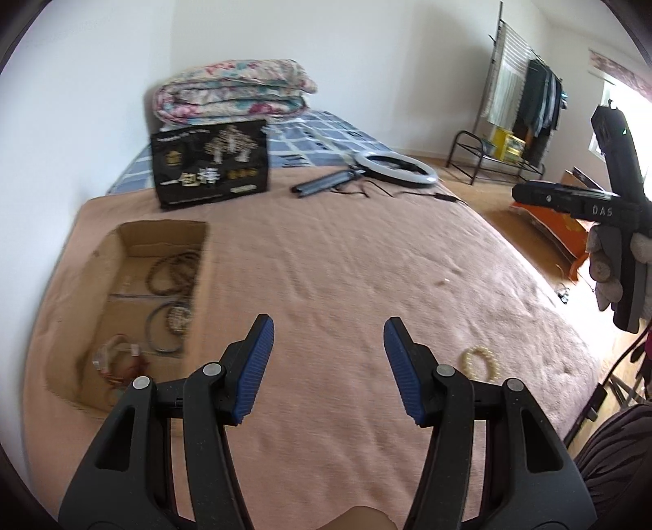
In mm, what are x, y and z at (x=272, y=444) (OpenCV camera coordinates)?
(-48, 167, 175)

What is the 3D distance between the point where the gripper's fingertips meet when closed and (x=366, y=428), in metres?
0.147

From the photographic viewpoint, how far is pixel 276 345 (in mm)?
252

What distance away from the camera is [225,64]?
2.519 feet

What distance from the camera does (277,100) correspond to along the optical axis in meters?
0.968

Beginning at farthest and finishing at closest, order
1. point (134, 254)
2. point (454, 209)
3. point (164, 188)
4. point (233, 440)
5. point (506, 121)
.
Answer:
1. point (506, 121)
2. point (454, 209)
3. point (164, 188)
4. point (134, 254)
5. point (233, 440)

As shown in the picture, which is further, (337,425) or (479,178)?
(479,178)

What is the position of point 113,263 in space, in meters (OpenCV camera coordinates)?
(-0.303, 0.010, 0.262)

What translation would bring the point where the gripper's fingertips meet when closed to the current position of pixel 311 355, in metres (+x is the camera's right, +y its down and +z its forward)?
(-0.016, 0.069, 0.118)

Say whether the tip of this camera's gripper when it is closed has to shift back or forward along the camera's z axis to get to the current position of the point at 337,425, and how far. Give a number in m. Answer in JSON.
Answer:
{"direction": "forward", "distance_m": 0.065}

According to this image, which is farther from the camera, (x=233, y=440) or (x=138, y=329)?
(x=138, y=329)

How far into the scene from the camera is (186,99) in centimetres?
77.8

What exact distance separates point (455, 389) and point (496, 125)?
2304mm

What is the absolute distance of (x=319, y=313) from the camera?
0.956ft

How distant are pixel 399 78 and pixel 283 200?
5.464ft

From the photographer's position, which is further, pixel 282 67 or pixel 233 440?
pixel 282 67

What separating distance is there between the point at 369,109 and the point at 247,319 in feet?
5.811

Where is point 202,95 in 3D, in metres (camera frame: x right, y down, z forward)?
(-0.522, -0.677, 0.802)

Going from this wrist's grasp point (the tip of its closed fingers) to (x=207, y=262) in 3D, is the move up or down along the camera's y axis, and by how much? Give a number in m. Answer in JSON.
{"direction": "up", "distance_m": 0.028}

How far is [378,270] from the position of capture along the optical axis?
35.8 cm

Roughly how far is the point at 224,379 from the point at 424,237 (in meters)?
0.431

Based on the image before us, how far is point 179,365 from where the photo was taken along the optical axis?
0.209 metres

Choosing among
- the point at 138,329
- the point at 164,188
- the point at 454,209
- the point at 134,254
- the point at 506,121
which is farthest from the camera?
the point at 506,121

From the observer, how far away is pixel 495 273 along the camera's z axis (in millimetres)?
389

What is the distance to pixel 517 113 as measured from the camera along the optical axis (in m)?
1.502

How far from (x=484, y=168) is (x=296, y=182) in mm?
2365

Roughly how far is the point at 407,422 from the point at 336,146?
841mm
